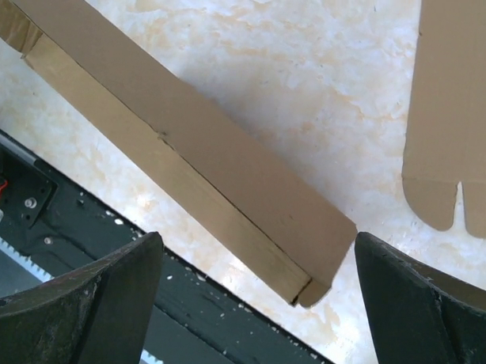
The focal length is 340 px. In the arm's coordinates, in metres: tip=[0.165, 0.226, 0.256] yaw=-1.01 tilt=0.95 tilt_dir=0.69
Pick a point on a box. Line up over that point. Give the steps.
Box: pixel (275, 223)
Where the gripper would land: (264, 237)
Error right in the picture ≈ 0.005 m
Error up in the picture ≈ 0.006 m
Picture right, in the arm's axes = (cos(yaw), sin(yaw)) = (cos(-1.01), sin(-1.01)) = (0.532, -0.847)
Picture up, in the arm's axes = (-sin(yaw), cos(yaw)) = (0.847, 0.532)
Move = error right * picture right + error up * picture up = 0.005 * (0.532, -0.847) + 0.006 * (0.847, 0.532) = (0.008, -0.001) m
Goal = tip + move = (0.165, 0.226) + (0.008, -0.001) = (0.173, 0.225) m
Length of the move = sqrt(0.008^2 + (-0.001)^2) = 0.008 m
Lined up already (within 0.02 m)? 0.008 < 0.02, so yes
